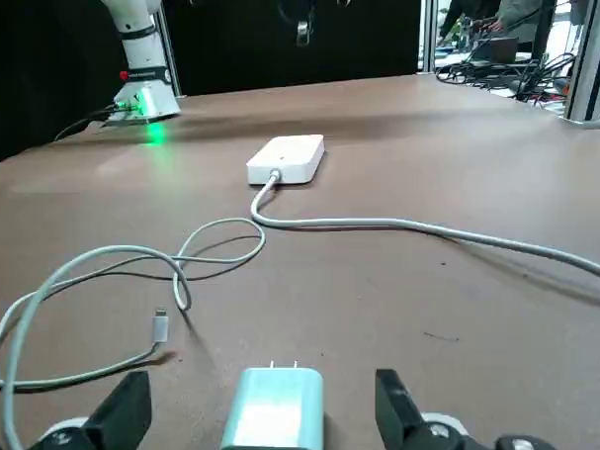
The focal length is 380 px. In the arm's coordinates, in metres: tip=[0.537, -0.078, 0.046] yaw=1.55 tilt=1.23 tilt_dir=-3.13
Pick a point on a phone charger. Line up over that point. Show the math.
Phone charger: at (273, 421)
Going straight down, the gripper lands at: (272, 410)
Error right in the image ≈ 0.001 m
Error up in the image ≈ -0.006 m
Image right, in the arm's axes = (cos(yaw), sin(yaw)) = (cos(1.55), sin(1.55)) = (0.021, 1.000)
Image up, in the arm's axes = (-sin(yaw), cos(yaw)) = (-1.000, 0.021)
Move = error right × image right + error up × image up = 0.001 × (0.021, 1.000) + (-0.006) × (-1.000, 0.021) = (0.006, 0.001) m
New position = tip + move = (0.537, -0.078) + (0.006, 0.001) = (0.543, -0.077) m
Distance to move = √(0.006² + 0.001²) = 0.006 m
Lined up before the move (within 0.02 m)? 0.006 < 0.02, so yes
